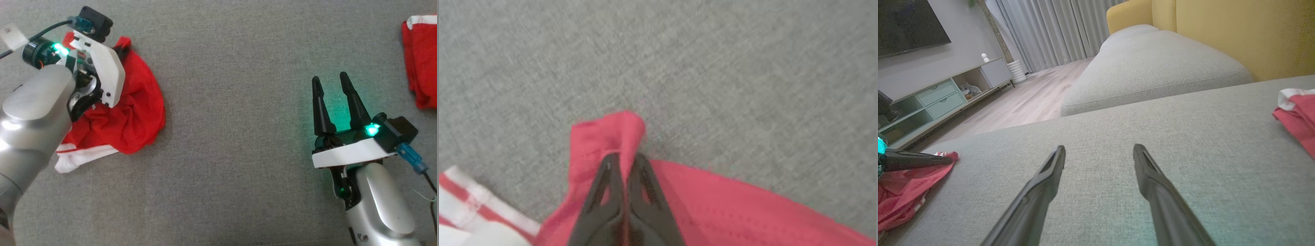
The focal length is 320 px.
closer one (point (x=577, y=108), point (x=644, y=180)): point (x=644, y=180)
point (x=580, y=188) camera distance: 4.2 inches
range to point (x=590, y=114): 4.6 inches
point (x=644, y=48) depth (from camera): 4.9 inches
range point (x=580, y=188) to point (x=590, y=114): 1.1 inches
